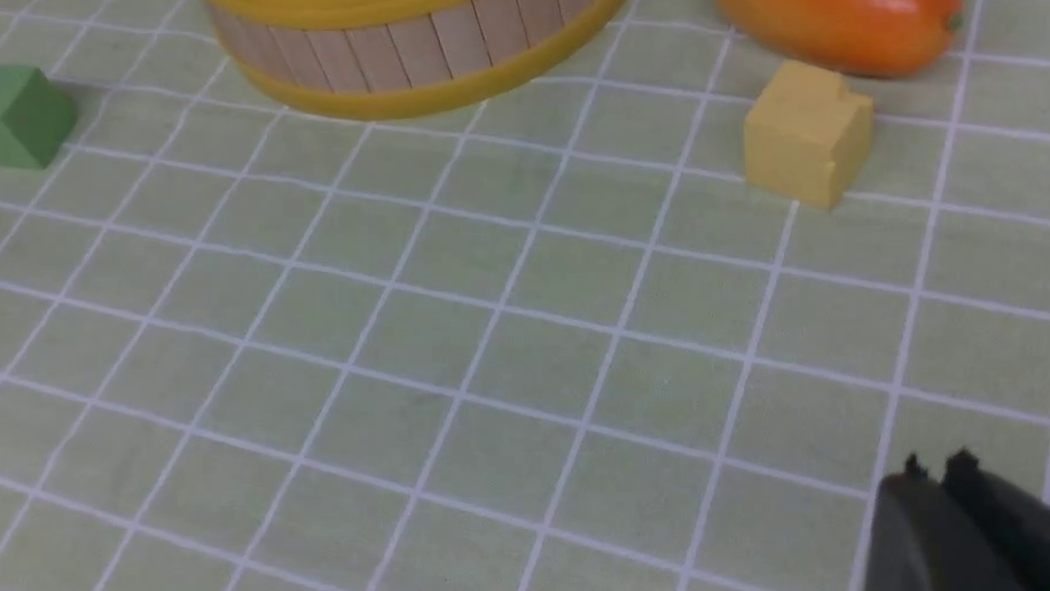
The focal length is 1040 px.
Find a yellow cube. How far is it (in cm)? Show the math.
Location: (808, 122)
Edges: (786, 195), (828, 71)
Size in pixels = √((828 - 786)² + (195 - 71)²) = 131 px
True size ≈ 4.7 cm
Depth = focal length · true size / size in pixels = 1040 · 4.7 / 131 = 37.3 cm
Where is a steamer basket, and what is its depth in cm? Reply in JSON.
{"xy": [365, 47], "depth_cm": 44.1}
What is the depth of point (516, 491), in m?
0.355
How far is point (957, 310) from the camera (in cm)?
35.8
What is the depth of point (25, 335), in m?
0.447
